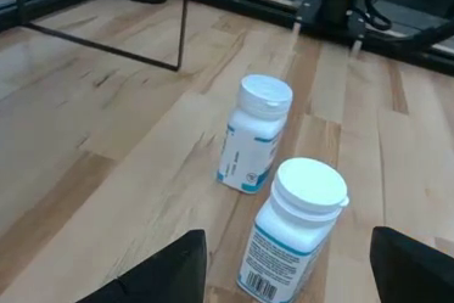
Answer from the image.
> Could you tell me how long the white bottle @ [301, 209] is in the real world (centimetres)? Digits only.
9.1
> Find the depth of the white cap @ [265, 93]. Report lengths in centimetres. Digits only.
28.0
> The white bottle @ [301, 209] less wide than 5 centimeters?
Yep.
> What's the as-the-crow-flies distance from the white bottle @ [301, 209] to the white cap @ [265, 93] (centimetres)? Digits only.
11.1
> Judging by the image, how wide do you think the white cap @ [265, 93] is (centimetres)? Digits only.
3.6
